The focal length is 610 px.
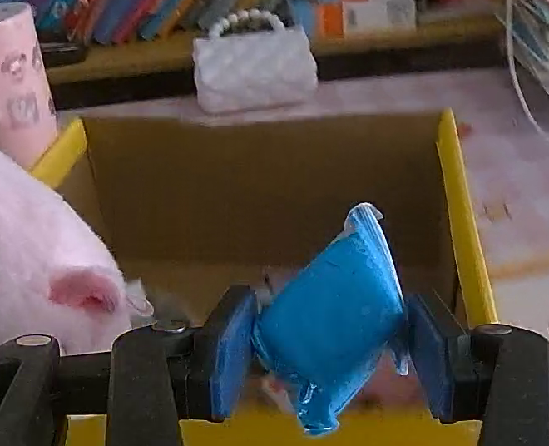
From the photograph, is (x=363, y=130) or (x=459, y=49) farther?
(x=459, y=49)

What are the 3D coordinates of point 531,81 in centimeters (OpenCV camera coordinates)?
(28.7, -15.5, 64.3)

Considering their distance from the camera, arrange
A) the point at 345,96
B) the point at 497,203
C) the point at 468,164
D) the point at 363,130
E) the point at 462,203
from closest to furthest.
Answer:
the point at 462,203 → the point at 363,130 → the point at 497,203 → the point at 468,164 → the point at 345,96

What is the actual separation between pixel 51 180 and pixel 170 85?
1.298 ft

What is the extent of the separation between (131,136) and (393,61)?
42.1cm

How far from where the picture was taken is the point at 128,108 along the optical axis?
0.668 m

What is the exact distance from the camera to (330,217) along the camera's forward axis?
383 millimetres

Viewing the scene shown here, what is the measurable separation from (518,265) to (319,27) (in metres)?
0.392

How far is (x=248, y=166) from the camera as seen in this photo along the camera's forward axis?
375 millimetres

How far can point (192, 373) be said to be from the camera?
9.7 cm

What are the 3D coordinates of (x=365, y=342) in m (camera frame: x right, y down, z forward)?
(0.019, 0.025, 0.128)

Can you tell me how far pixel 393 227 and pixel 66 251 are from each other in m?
0.271

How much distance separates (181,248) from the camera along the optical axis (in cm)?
40.9

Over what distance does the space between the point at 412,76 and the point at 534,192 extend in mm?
255

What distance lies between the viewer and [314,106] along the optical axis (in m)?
0.631

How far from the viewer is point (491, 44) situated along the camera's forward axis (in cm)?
70.3

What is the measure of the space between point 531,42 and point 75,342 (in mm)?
527

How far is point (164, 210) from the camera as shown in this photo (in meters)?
0.396

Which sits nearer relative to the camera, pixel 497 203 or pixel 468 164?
pixel 497 203

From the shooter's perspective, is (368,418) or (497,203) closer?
(368,418)

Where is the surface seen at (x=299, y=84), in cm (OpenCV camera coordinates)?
(2.4, -14.0, 61.9)

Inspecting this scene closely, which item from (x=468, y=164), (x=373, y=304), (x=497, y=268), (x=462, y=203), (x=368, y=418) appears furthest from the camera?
(x=468, y=164)

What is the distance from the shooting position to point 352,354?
129mm
